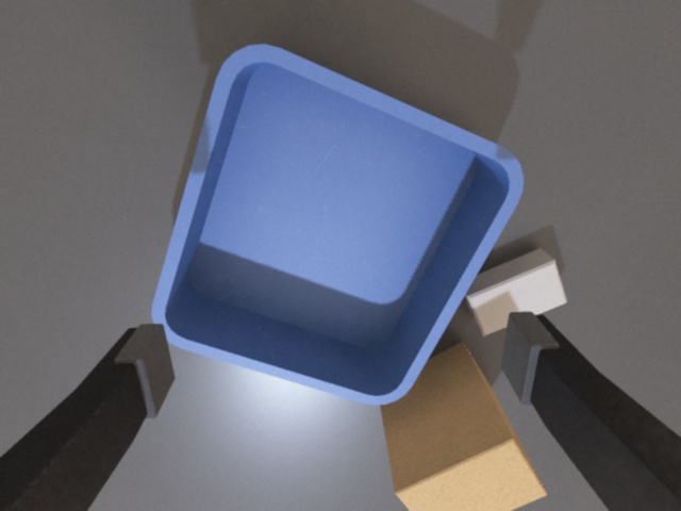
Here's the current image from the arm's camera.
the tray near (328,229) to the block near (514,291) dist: 4.2 in
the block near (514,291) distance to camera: 9.4 in
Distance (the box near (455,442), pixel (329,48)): 7.8 in
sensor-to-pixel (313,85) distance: 8.3 in
